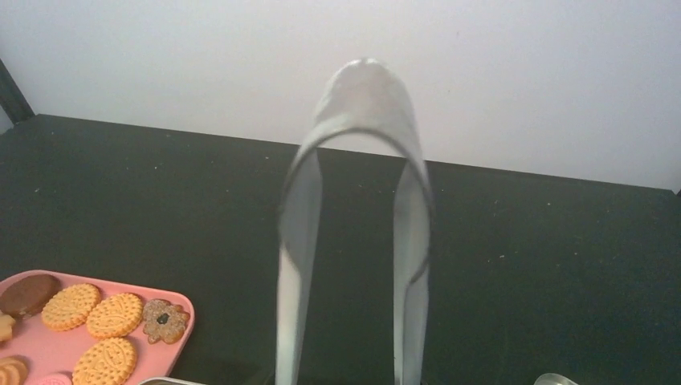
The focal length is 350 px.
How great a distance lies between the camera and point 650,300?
0.359 m

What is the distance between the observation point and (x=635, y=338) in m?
0.329

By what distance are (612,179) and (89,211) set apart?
755mm

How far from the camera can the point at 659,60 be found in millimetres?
422

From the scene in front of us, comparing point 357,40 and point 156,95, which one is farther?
point 156,95

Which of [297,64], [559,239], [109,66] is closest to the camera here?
[559,239]

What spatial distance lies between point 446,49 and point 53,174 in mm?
597

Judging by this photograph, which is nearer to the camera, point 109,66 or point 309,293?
point 309,293

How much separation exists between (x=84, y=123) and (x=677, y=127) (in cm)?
94.4

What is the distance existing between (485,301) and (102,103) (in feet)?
2.315

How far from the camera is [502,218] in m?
0.452

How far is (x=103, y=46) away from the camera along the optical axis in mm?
560

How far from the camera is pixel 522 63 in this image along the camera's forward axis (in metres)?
0.454

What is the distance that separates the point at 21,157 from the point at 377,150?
22.59 inches

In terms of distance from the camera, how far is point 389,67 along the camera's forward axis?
1.595 ft

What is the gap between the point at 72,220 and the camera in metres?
0.443

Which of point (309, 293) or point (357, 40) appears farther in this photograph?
point (357, 40)

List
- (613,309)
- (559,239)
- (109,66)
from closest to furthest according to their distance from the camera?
(613,309)
(559,239)
(109,66)

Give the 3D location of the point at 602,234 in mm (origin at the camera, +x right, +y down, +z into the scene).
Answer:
(333, 51, 431)

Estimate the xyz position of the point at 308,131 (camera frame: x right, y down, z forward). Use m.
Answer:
(-0.046, -0.103, 0.583)

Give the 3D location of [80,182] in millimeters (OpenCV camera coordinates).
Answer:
(-374, -16, 503)

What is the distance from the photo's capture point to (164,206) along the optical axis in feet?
1.522

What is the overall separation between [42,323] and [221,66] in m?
0.399
